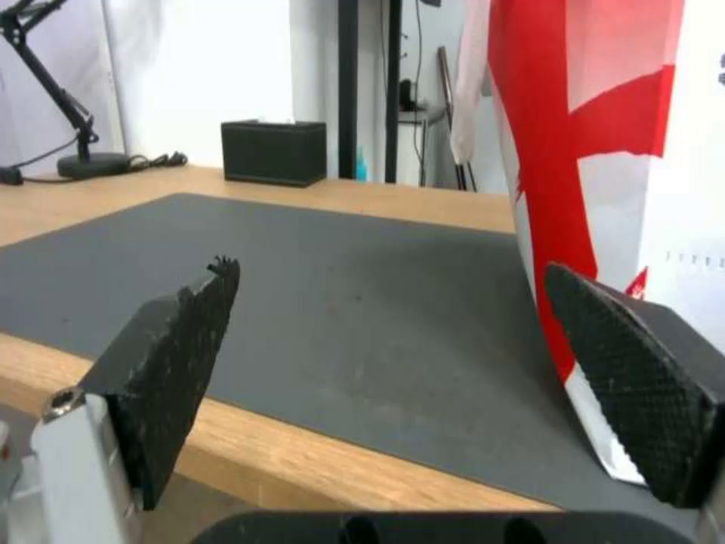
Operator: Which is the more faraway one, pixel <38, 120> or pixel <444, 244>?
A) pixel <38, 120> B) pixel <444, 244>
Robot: A) pixel <38, 120>
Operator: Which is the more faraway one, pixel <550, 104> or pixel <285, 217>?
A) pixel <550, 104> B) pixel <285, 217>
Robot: B) pixel <285, 217>
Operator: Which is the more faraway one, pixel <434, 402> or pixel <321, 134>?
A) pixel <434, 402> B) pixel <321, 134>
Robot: B) pixel <321, 134>
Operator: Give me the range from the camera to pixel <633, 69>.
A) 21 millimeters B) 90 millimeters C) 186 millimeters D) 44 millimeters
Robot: C) 186 millimeters
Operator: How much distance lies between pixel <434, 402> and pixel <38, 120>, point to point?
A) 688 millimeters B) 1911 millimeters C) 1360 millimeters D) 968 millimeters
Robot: C) 1360 millimeters
